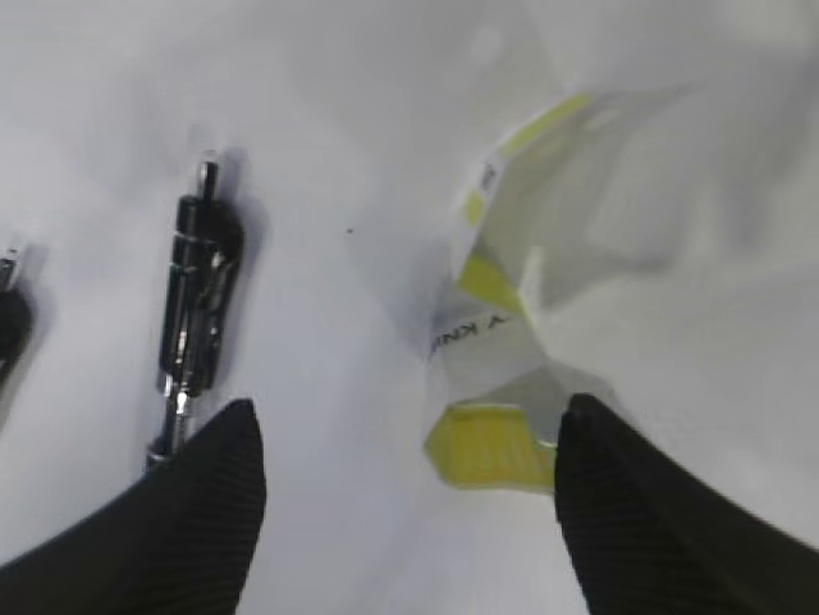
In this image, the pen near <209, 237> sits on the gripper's left.
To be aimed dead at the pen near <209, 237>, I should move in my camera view up.
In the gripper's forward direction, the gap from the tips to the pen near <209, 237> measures 39 mm.
